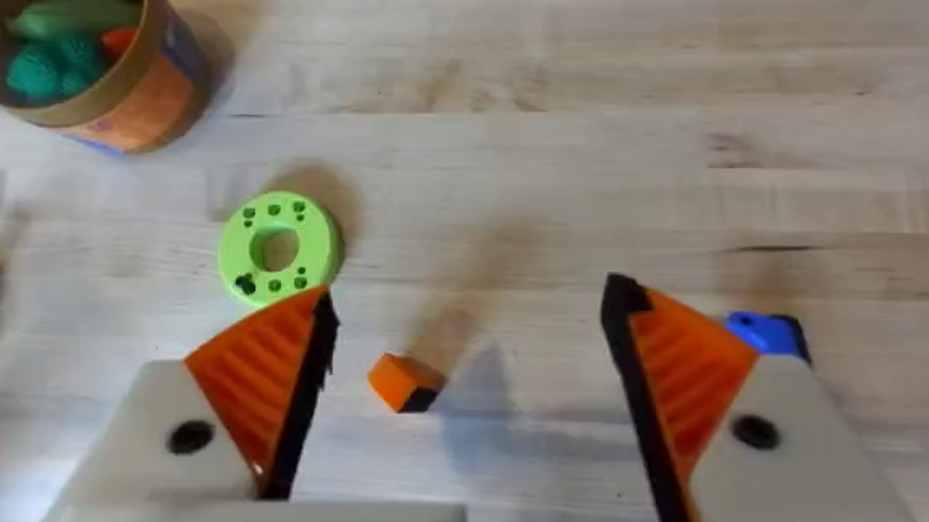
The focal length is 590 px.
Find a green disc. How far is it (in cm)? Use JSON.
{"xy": [278, 212], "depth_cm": 45.5}
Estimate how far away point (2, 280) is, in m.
0.489
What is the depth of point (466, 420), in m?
0.408
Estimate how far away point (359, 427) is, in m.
0.417
